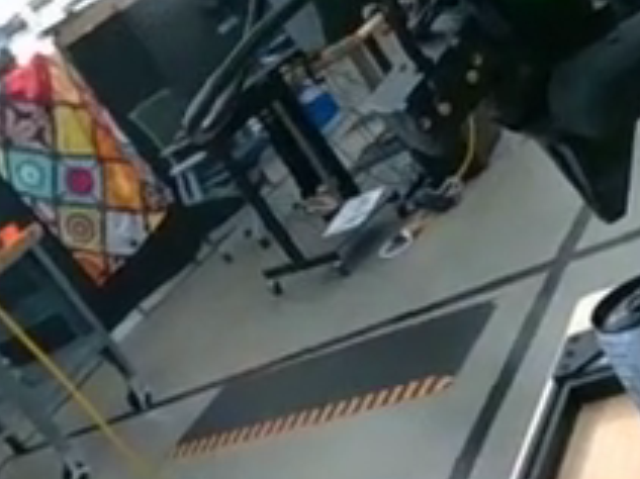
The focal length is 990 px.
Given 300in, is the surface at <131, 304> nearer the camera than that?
Yes
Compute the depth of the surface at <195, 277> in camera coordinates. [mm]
The surface at <195, 277> sits about 5885mm away.
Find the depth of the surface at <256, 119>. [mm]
About 4789mm from the camera.
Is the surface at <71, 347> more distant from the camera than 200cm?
Yes
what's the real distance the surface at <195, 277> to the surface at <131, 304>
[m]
0.418m
